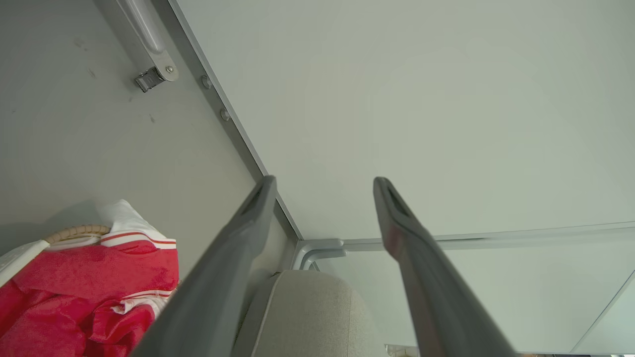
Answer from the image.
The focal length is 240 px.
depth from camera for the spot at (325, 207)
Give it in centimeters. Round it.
83 centimeters.

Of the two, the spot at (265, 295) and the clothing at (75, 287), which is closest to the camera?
The clothing at (75, 287).

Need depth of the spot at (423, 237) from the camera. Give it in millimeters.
74 millimeters.

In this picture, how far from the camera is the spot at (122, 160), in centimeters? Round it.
45 centimeters.

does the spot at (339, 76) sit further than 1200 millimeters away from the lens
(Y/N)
N.

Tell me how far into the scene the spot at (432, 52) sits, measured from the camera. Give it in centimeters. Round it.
48 centimeters.

